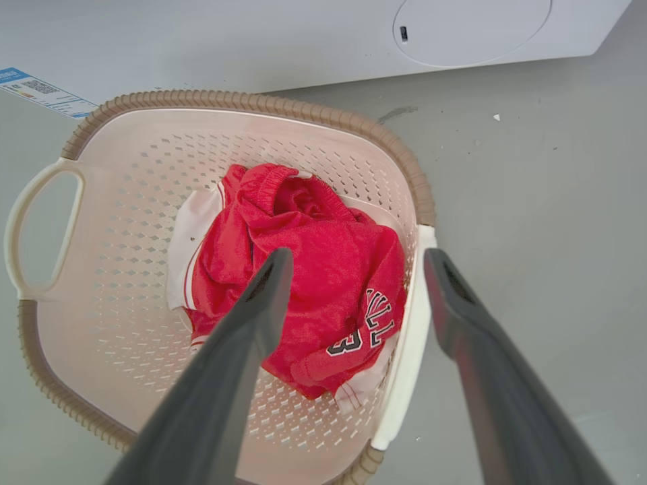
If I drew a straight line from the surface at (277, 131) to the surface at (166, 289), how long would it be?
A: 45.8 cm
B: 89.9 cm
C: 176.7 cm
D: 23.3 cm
D: 23.3 cm
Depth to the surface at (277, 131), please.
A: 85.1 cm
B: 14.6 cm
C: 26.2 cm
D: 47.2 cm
C: 26.2 cm
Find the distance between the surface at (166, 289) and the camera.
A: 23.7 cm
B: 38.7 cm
B: 38.7 cm
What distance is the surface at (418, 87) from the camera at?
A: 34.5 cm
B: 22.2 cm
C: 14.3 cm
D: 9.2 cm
A: 34.5 cm
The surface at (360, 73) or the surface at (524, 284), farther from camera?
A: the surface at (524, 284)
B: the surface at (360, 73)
B: the surface at (360, 73)
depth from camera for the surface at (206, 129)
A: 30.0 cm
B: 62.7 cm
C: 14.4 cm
A: 30.0 cm
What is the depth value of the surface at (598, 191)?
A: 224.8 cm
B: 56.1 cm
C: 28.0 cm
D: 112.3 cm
C: 28.0 cm
